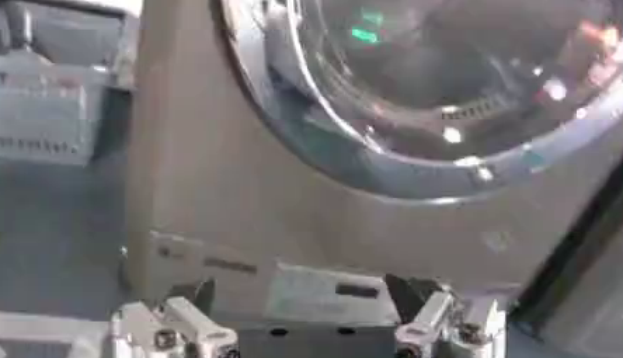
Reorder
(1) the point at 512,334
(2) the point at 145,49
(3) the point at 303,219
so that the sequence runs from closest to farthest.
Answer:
(2) the point at 145,49
(3) the point at 303,219
(1) the point at 512,334

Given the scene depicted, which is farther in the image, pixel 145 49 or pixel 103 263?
pixel 103 263

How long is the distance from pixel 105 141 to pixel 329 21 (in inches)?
27.12

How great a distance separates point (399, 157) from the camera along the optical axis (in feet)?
1.935

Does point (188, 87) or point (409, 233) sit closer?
point (188, 87)

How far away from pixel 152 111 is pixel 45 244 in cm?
34.9

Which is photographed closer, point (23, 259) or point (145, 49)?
point (145, 49)

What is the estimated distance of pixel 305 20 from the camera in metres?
0.489

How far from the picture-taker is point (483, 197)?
667mm

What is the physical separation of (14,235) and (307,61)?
563 mm

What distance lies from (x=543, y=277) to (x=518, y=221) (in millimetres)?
192

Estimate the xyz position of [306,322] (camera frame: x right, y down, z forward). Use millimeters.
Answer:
(-9, 228, 739)

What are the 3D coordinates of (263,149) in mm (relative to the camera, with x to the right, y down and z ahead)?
(-61, -36, 572)

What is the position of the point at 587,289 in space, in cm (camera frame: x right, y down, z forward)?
(45.8, 18.5, 79.1)

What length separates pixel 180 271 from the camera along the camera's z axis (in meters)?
0.659

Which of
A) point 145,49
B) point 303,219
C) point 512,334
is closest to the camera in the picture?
point 145,49

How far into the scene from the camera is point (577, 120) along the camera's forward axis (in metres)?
0.603

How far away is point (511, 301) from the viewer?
2.669ft

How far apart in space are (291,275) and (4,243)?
452mm

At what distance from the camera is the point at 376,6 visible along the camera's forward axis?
0.532 m

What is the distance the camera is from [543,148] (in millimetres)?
614

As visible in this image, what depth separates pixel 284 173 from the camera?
59.3cm

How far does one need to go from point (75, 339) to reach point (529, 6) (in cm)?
71.1
